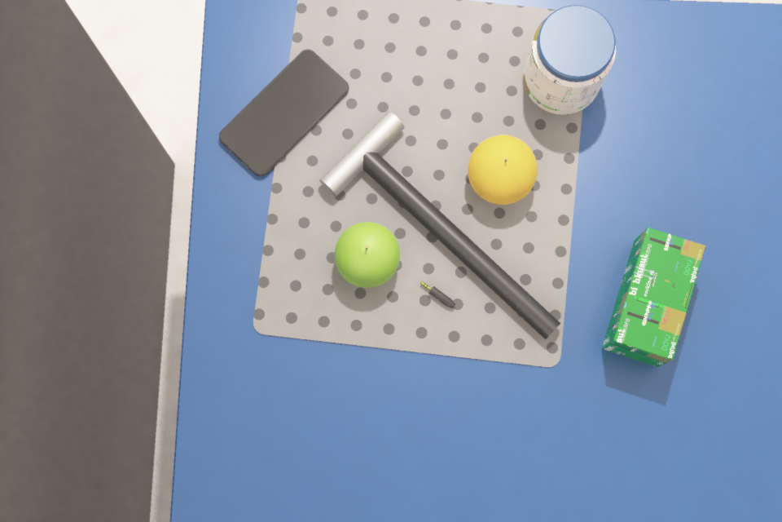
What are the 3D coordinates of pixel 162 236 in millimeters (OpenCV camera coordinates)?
(-408, -43, 2097)

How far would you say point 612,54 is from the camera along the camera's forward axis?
4.041 ft

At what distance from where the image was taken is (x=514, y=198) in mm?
1275

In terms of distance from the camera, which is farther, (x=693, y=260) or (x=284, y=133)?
(x=284, y=133)

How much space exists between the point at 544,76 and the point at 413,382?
359 millimetres

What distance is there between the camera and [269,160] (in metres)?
1.32

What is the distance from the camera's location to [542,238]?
1313 millimetres

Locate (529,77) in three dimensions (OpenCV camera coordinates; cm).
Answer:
(15.4, -20.3, 129.8)

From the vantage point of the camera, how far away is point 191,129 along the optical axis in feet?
7.23

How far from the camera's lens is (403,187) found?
129.8cm

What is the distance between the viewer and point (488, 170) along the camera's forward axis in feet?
4.13

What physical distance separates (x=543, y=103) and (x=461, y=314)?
0.833 ft

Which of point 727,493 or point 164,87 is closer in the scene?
point 727,493

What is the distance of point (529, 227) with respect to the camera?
4.315 ft

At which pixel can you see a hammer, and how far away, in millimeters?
[432,218], 1291 millimeters

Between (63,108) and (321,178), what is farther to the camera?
(63,108)

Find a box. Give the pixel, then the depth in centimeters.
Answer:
(653, 298), 123.0 centimeters

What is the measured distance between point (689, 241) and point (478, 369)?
264mm

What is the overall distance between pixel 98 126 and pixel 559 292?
71.6 cm
